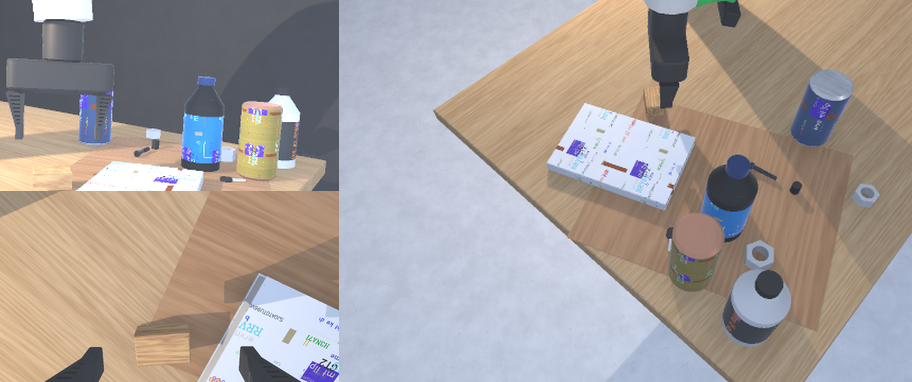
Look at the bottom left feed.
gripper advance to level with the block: 4 centimeters
